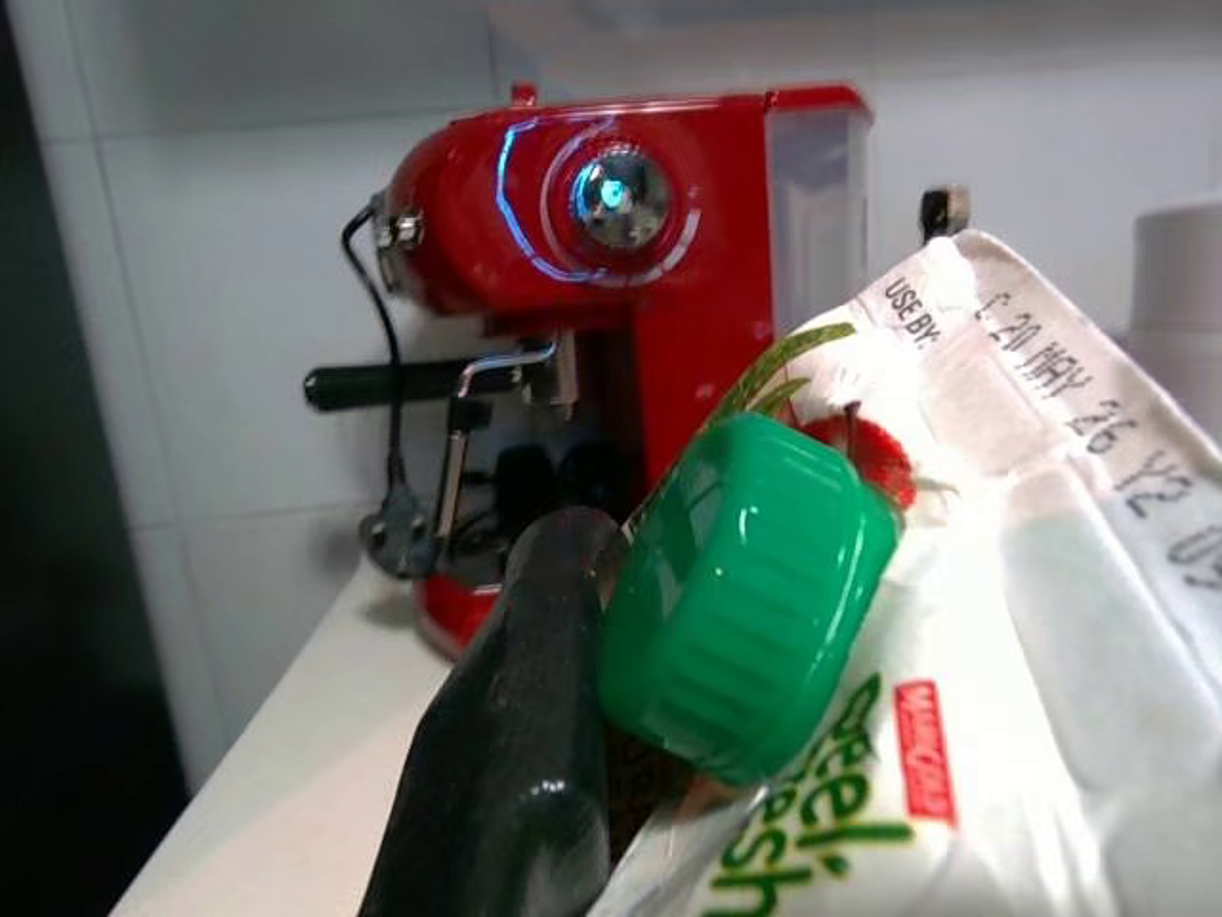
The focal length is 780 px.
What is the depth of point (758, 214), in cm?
37.3
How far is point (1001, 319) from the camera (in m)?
0.07
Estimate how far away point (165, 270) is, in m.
0.55
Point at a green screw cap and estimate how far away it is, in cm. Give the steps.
Pixel: (745, 591)
Opposite edges: (667, 748), (820, 442)
Apparent size = √((820 - 667)² + (748 - 442)²) = 342 px
Physical size ≈ 2.8 cm
Distance = focal length × physical size / apparent size = 780 × 2.8 / 342 = 6.4 cm
